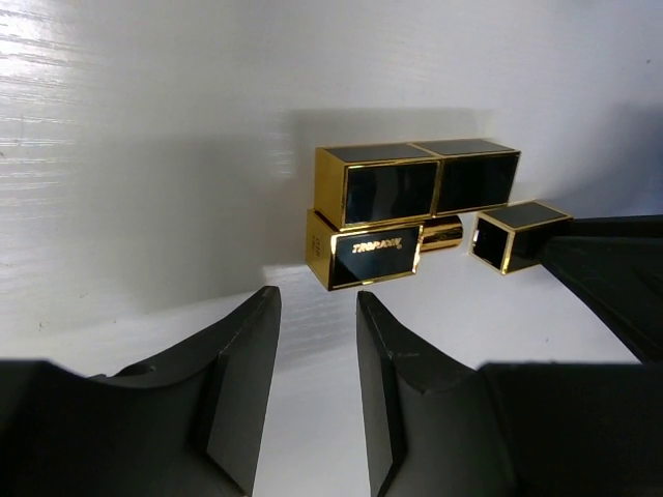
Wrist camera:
Is point <416, 22> or the loose square cap located at <515, 233> the nearer one?
A) point <416, 22> B) the loose square cap located at <515, 233>
A) point <416, 22>

Tell me how far it is between point <526, 271> and the loose square cap located at <515, 233>.
A) 2.5 inches B) 7.1 inches C) 4.2 inches
A) 2.5 inches

How far does point <356, 111> lie from the point of view of this shot?
A) 15.0 inches B) 9.1 inches C) 3.3 inches D) 5.5 inches
D) 5.5 inches

3 inches: is point <297, 287> farther than that from the camera?
A) No B) Yes
B) Yes

What's the distance between point <356, 111> and point <416, 22>?
A) 2.0 inches B) 1.4 inches C) 0.9 inches
B) 1.4 inches

Compare the depth of point <107, 263> and point <526, 271>. Which is farther?
A) point <107, 263> B) point <526, 271>
B) point <526, 271>

